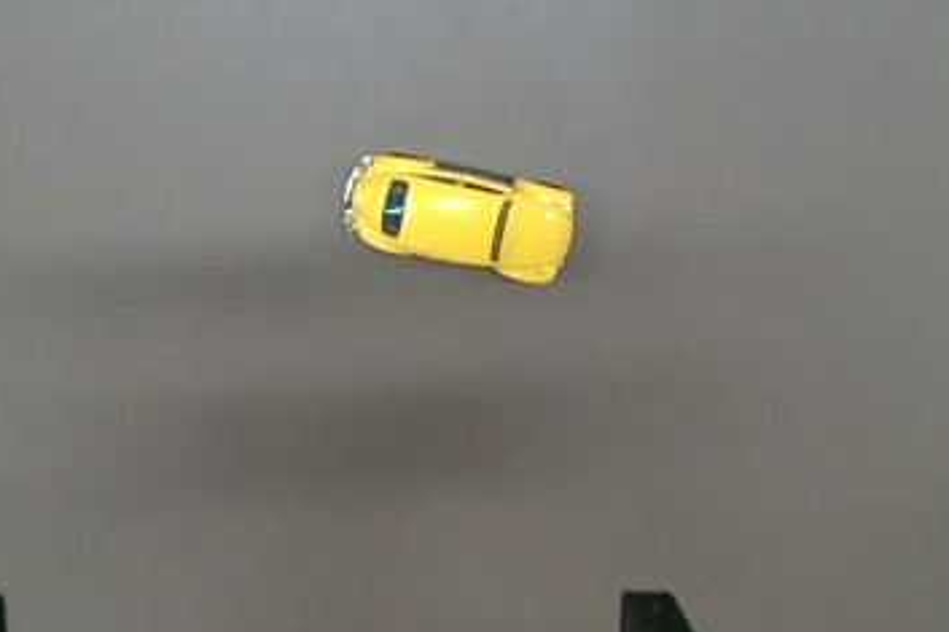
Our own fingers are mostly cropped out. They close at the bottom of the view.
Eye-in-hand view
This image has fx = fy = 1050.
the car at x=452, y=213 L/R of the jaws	right
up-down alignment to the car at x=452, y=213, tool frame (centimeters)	3.9 up
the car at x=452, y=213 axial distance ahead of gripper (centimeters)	31.2
